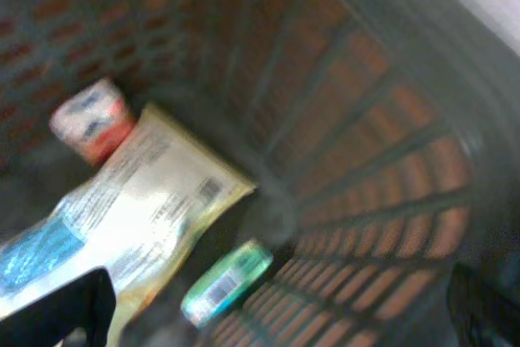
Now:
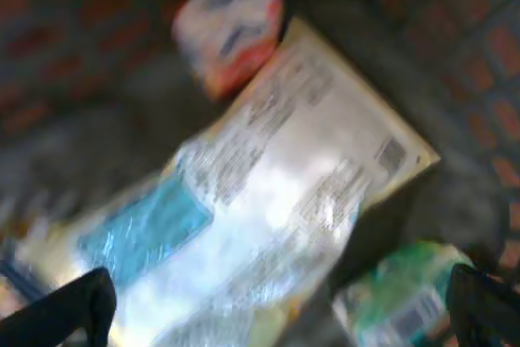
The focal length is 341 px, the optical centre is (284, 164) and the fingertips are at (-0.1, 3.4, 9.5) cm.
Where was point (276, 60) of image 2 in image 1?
[131, 135]
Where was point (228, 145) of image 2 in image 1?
[94, 194]
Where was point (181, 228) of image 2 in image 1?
[61, 249]
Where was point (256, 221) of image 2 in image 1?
[114, 240]
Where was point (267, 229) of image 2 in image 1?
[122, 244]
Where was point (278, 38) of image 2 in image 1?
[133, 120]
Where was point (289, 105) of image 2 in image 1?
[135, 164]
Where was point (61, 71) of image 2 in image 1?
out of view
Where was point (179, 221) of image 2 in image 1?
[60, 245]
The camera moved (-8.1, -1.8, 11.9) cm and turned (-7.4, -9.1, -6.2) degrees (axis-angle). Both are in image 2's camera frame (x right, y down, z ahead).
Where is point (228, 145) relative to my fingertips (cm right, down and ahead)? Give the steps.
In image 1: (94, 194)
Lens distortion: small
Without the rotation = (94, 194) rotated by (7.4, 9.1, 6.2) degrees = (160, 133)
Shift in x = 160 - 228 = -68 px
Pixels from centre = 160 - 284 = -124 px
Depth = (focal length * move right - pixels from centre * move ahead) / shift = (341 * (-8.1) - (-124) * 11.9) / (-68) = (-2762.1 - (-1475.6)) / (-68) = -1286.5 / (-68) = 18.9 cm
Right of the camera = (x - centre x) * depth / focal length = (228 - 284) * 18.9 / 341 = -3.1 cm
Down from the camera = (y - centre y) * depth / focal length = (145 - 164) * 18.9 / 341 = -1.1 cm
From the fingertips = (right, down, depth) - fingertips = (-3.1, -1.1, 18.9) - (-0.1, 3.4, 9.5) = (-3.0, -4.5, 9.4) cm
Between the fingers? no
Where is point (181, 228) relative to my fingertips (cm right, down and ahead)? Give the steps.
In image 1: (61, 249)
Lens distortion: too large to triangulate
Depth ≈ 17.6 cm
Right of the camera = (x - centre x) * depth / focal length = (181 - 284) * 17.6 / 341 = -5.3 cm
Down from the camera = (y - centre y) * depth / focal length = (228 - 164) * 17.6 / 341 = 3.3 cm
From the fingertips = (right, down, depth) - fingertips = (-5.3, 3.3, 17.6) - (-0.1, 3.4, 9.5) = (-5.2, -0.1, 8.1) cm
Between the fingers? no
